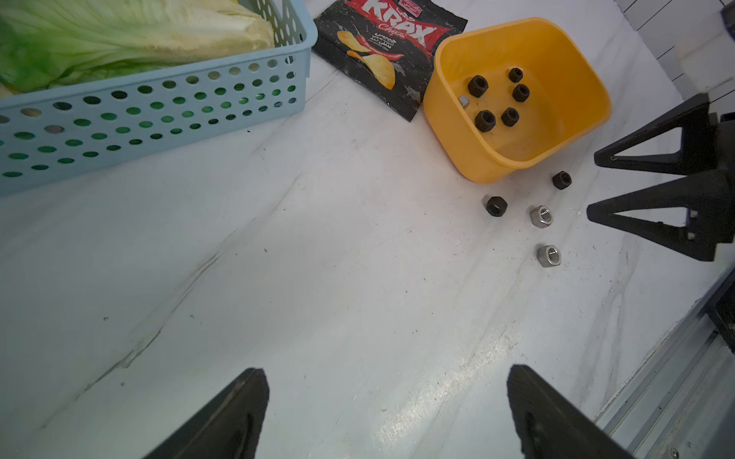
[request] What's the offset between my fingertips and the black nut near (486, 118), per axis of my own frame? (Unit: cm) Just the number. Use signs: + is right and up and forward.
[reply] 14.5, 5.7, 30.4
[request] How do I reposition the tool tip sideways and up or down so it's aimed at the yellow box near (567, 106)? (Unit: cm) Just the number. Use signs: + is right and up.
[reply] 27.3, 7.0
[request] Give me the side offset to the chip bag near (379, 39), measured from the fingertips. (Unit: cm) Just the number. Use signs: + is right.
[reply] 0.3
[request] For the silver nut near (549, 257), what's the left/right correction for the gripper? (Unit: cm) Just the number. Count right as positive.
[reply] 21.9
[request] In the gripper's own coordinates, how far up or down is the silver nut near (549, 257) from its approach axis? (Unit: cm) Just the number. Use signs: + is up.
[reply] -8.9
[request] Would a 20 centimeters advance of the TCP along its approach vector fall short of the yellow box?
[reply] yes
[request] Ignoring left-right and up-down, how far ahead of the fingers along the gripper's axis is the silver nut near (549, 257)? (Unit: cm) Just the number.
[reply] 21.5
